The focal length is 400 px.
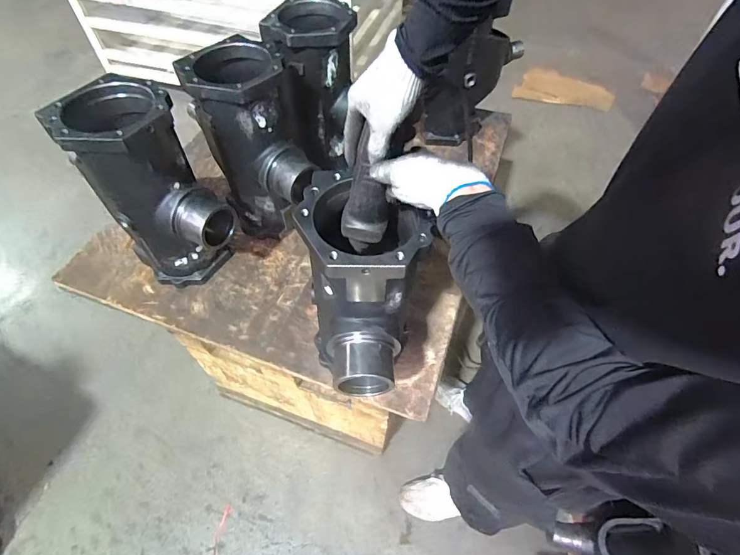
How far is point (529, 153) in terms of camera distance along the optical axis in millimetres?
1970

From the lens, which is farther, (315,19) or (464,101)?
(464,101)

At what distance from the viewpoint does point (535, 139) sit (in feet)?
6.672

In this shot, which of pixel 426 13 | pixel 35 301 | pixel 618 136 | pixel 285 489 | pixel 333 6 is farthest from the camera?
pixel 618 136

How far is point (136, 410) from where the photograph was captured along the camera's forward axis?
4.176ft

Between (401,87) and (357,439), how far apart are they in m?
1.002

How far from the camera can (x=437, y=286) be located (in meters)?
0.977

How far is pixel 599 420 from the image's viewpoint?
0.258m

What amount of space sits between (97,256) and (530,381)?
107.5 centimetres

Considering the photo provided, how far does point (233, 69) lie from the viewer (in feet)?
2.649

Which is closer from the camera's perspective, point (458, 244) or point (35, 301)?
point (458, 244)

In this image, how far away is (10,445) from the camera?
3.870 feet

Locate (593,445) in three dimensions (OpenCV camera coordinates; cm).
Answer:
(14.3, 10.8, 25.6)

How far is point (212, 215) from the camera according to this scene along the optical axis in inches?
30.96

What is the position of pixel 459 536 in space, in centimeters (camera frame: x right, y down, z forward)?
(24.6, 71.5, 110.4)

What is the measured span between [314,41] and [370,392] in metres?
0.721

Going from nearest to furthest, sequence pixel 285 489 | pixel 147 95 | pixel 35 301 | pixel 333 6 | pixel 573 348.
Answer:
pixel 573 348 → pixel 147 95 → pixel 333 6 → pixel 285 489 → pixel 35 301

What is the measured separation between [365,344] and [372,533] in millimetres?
772

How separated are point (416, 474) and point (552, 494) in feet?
2.425

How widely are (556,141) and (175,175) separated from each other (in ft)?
6.288

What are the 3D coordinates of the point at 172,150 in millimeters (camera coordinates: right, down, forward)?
(-363, -233, 736)

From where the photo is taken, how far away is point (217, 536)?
106.6cm

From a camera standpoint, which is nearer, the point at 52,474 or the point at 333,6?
the point at 333,6
